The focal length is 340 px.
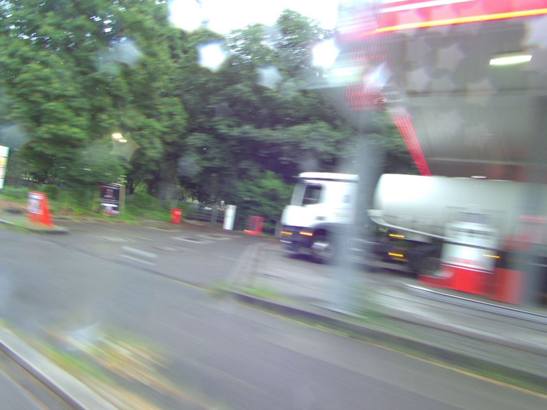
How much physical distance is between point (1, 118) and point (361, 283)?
1425 cm

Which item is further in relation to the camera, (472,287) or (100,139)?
(100,139)

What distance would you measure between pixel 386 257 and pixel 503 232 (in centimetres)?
367

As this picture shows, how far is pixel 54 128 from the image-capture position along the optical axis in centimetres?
1312

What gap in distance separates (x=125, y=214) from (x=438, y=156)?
14757 mm

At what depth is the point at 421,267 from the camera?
33.7 feet

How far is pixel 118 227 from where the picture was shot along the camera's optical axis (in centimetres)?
1380

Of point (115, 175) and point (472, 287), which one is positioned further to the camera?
point (115, 175)

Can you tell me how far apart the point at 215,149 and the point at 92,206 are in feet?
23.1

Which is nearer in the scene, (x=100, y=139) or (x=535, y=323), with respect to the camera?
(x=535, y=323)

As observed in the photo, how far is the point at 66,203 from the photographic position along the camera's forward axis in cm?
1434

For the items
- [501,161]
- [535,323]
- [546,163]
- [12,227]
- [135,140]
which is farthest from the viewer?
[135,140]

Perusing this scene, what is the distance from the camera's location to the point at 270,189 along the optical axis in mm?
18619

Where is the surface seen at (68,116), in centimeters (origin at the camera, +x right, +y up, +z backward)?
(-813, 338, -1371)

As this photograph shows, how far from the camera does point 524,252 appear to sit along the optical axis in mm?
7100

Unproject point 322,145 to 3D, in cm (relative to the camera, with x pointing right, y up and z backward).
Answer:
(268, 310, -1839)

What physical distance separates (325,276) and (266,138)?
37.6ft

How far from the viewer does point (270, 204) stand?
732 inches

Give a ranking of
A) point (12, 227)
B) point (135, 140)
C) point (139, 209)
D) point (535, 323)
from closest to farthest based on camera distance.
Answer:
point (535, 323), point (12, 227), point (135, 140), point (139, 209)

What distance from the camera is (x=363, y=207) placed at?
506 cm

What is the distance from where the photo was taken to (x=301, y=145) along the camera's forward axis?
17.9m

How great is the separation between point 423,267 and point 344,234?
256 inches

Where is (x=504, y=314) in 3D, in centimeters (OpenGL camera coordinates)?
(488, -223, -693)
